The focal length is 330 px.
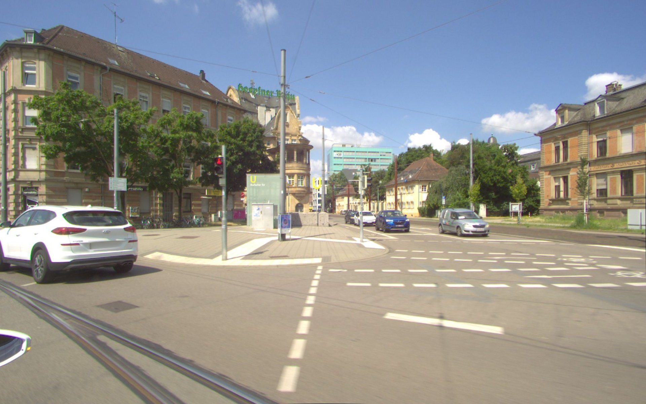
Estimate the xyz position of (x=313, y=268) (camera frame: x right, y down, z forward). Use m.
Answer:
(-0.28, 1.62, 9.20)

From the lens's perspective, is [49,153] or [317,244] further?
[49,153]

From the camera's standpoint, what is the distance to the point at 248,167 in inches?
1503

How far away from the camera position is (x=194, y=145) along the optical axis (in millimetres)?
37334

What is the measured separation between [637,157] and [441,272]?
123 ft

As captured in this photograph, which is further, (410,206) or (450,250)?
(410,206)

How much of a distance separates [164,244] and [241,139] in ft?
74.4

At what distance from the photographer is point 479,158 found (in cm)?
5336

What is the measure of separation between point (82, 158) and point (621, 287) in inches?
1258

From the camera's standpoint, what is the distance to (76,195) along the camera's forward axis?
31724 millimetres

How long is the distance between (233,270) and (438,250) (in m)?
8.20

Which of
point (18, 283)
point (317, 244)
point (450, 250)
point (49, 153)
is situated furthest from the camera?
point (49, 153)

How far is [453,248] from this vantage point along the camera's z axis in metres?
13.6

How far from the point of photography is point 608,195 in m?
35.4

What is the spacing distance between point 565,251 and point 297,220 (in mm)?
22080

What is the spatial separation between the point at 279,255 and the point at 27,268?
6980 mm

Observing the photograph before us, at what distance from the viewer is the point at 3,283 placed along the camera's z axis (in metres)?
7.11

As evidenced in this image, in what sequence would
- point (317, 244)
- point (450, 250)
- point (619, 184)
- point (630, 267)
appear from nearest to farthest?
point (630, 267) < point (450, 250) < point (317, 244) < point (619, 184)

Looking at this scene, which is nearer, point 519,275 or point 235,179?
point 519,275

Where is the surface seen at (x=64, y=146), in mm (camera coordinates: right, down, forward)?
(-19348, -4388, 24634)

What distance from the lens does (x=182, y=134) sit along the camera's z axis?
29.5m

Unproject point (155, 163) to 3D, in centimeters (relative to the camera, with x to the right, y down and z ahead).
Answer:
(-1595, -408, 3141)

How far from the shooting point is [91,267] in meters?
6.87
